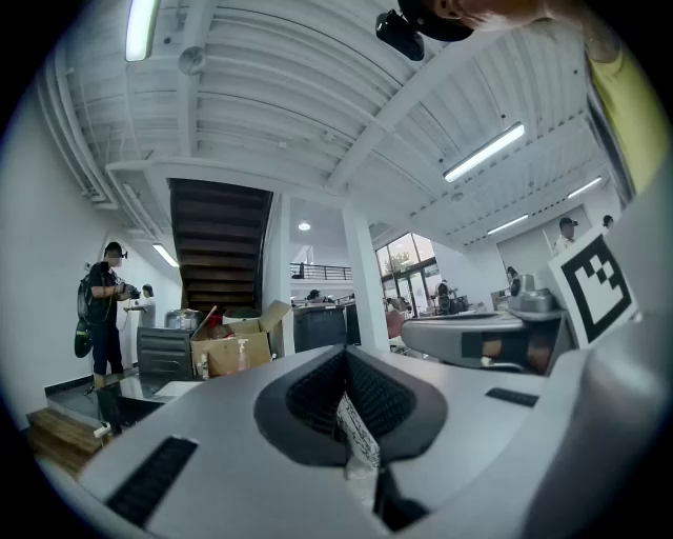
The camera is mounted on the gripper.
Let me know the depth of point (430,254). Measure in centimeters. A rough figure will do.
Approx. 579 centimeters.
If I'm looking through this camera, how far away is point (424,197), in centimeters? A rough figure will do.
Approx. 242 centimeters.
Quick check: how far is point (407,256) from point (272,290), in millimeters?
Approx. 6020 millimeters.
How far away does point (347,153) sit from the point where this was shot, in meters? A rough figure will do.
Approx. 1.57 meters.
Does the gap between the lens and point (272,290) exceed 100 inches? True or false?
False.
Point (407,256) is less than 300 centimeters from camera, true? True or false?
False.
